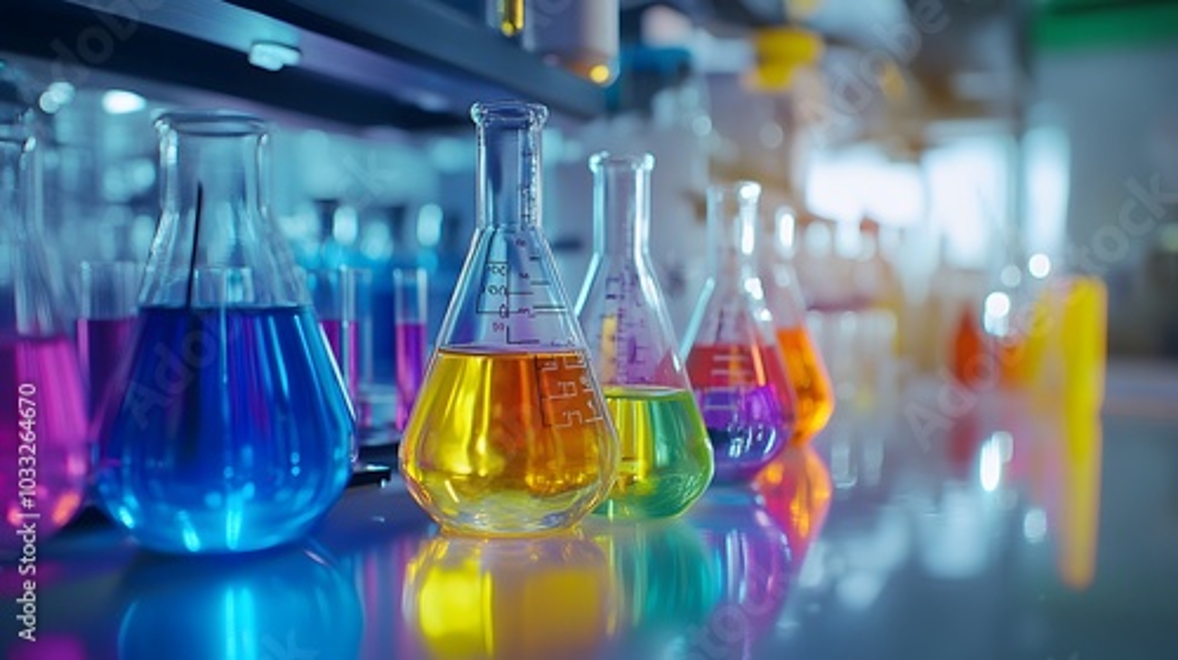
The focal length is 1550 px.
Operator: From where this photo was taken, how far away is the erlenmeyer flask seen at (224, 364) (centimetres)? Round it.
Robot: roughly 59 cm
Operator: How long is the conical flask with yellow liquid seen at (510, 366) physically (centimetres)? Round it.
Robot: roughly 17 cm
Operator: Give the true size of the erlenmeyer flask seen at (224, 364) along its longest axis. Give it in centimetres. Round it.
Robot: roughly 17 cm
